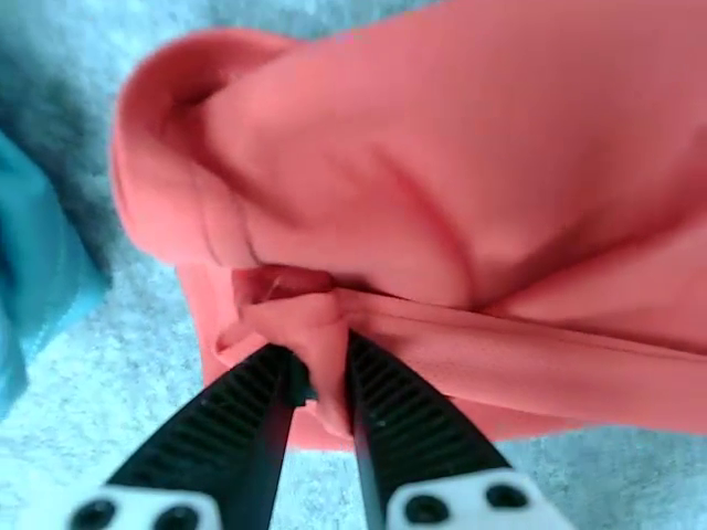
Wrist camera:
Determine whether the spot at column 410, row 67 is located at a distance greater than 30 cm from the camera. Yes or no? no
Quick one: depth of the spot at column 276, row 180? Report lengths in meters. 0.112 m
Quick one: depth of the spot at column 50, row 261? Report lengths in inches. 4.3 in
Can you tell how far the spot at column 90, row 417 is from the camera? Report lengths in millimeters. 157 mm
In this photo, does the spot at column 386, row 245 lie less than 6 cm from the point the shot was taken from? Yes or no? no
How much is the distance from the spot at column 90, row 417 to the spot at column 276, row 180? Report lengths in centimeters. 10.3 cm
